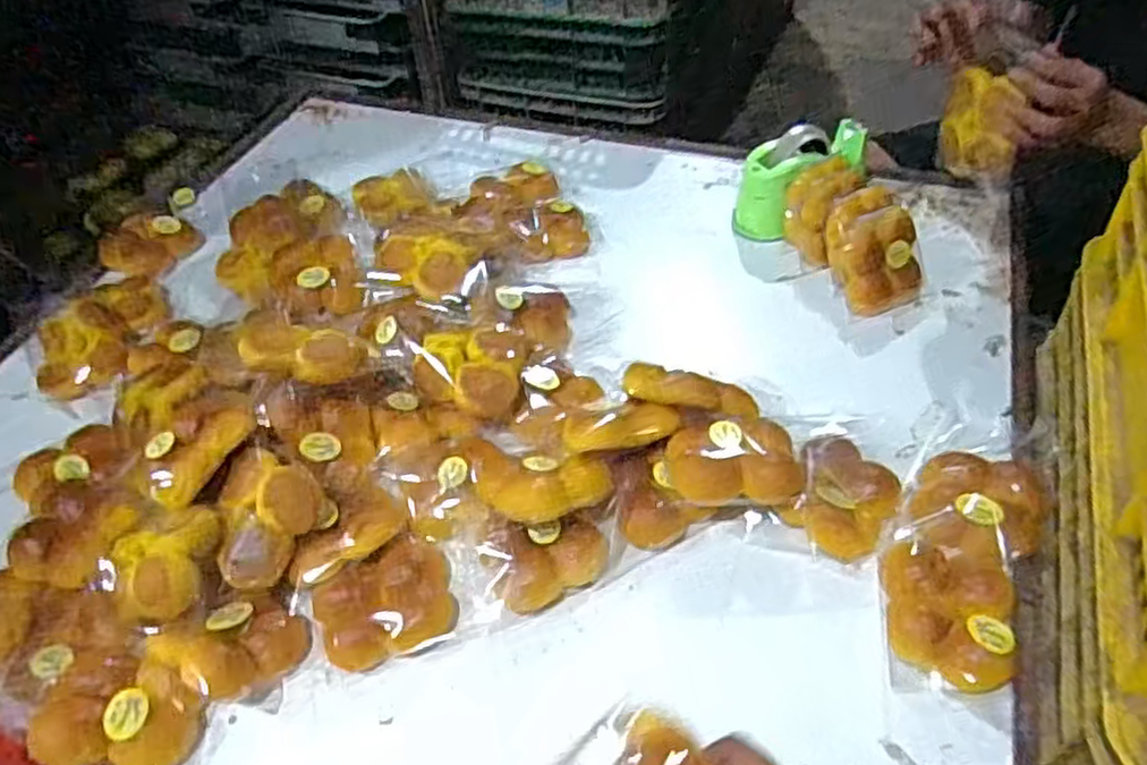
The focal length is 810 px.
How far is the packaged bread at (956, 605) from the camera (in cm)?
69.5
